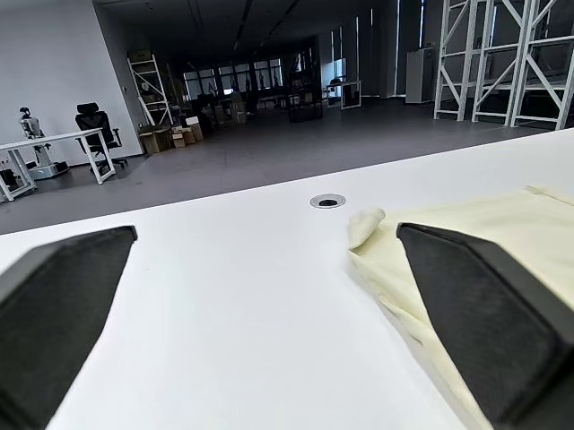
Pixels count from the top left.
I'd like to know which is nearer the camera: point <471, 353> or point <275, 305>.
Point <471, 353> is nearer.

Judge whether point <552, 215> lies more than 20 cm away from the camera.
yes

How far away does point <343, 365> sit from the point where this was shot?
Depth: 20.0 cm.

